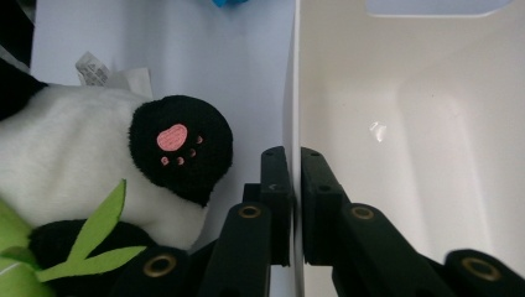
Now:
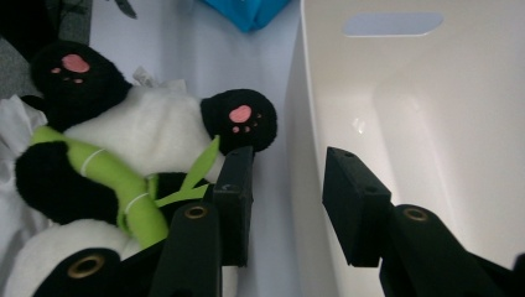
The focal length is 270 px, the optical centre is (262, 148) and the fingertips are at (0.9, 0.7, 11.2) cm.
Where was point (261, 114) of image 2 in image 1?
[203, 138]
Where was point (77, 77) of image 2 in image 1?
out of view
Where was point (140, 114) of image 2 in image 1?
[36, 133]
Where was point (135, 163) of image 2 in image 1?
[24, 207]
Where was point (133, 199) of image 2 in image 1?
[3, 270]
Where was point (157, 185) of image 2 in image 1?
[41, 247]
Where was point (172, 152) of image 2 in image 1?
[79, 190]
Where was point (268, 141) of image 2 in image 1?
[215, 175]
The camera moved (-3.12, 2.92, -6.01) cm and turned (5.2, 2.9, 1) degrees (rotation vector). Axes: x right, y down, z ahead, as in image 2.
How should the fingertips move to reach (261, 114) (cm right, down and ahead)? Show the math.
Same point in image 1: (203, 138)
Lens distortion: small
With the camera's turn undone = (203, 138) rotated by (-5.2, -2.9, -1) degrees = (188, 164)
Parallax in x = 188 - 261 = -73 px
Pixels from centre = 188 - 262 = -74 px
Depth = (focal length × move right - pixels from centre × move ahead) / parallax = (270 × (-3.12) - (-74) × (-6.01)) / (-73) = (-842.4 - 444.74) / (-73) = -1287.14 / (-73) = 17.6 cm
Right of the camera = (x - centre x) × depth / focal length = (261 - 262) × 17.6 / 270 = -0.1 cm
Down from the camera = (y - centre y) × depth / focal length = (114 - 148) × 17.6 / 270 = -2.2 cm
From the fingertips = (right, down, depth) - fingertips = (-0.1, -2.2, 17.6) - (0.9, 0.7, 11.2) = (-1.0, -2.9, 6.4) cm
Is that point where the fingertips would close? no
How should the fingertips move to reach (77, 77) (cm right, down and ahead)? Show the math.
Same point in image 1: out of view, so can't triangulate
Estimated depth ≈ 16.8 cm
Right of the camera = (x - centre x) × depth / focal length = (77 - 262) × 16.8 / 270 = -11.5 cm
Down from the camera = (y - centre y) × depth / focal length = (77 - 148) × 16.8 / 270 = -4.4 cm
From the fingertips = (right, down, depth) - fingertips = (-11.5, -4.4, 16.8) - (0.9, 0.7, 11.2) = (-12.4, -5.1, 5.6) cm
Is that point where the fingertips would close? no
